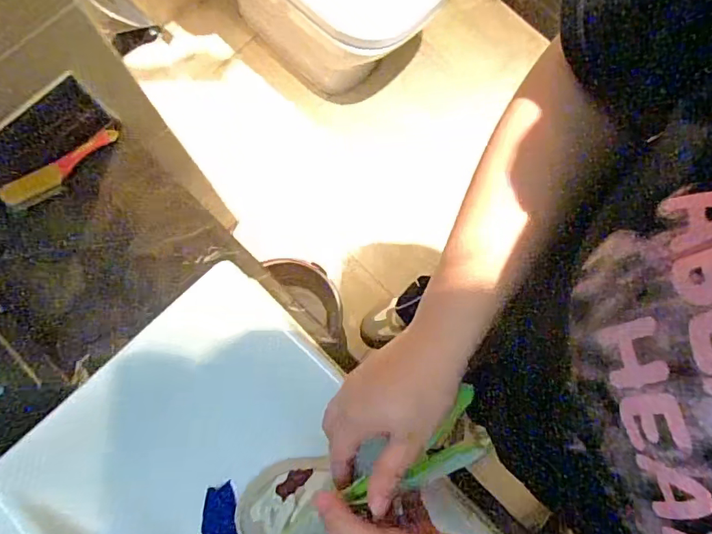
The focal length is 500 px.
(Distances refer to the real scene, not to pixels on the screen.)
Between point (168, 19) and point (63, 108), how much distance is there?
92.8 centimetres

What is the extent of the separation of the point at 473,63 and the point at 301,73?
51.4 centimetres

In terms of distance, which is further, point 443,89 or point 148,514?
point 443,89

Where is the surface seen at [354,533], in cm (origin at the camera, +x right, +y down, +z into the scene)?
(-0.1, 17.4, 32.8)

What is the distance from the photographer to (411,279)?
4.377ft

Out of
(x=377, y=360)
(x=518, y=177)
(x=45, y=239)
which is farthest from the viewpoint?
(x=45, y=239)

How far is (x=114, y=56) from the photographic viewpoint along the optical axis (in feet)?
2.104

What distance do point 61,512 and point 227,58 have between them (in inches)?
50.06

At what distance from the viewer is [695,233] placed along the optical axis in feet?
0.579

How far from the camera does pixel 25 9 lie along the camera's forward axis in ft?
1.855

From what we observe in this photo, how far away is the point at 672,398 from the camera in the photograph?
0.181 metres

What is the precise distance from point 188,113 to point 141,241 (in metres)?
0.930

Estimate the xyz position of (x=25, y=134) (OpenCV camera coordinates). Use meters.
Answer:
(-0.412, -0.165, 0.621)

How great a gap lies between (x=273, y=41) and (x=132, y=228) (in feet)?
2.980

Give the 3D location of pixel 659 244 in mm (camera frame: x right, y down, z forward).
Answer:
(115, -9, 188)

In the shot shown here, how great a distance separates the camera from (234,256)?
26.42 inches

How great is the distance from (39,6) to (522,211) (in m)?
0.592

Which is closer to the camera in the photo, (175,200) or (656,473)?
(656,473)

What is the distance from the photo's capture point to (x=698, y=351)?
17.0 cm

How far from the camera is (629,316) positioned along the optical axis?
19.8 cm

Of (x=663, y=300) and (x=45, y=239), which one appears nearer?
(x=663, y=300)

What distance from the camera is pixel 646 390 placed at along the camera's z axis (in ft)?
0.629

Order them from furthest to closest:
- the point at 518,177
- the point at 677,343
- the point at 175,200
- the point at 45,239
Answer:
the point at 175,200
the point at 45,239
the point at 518,177
the point at 677,343
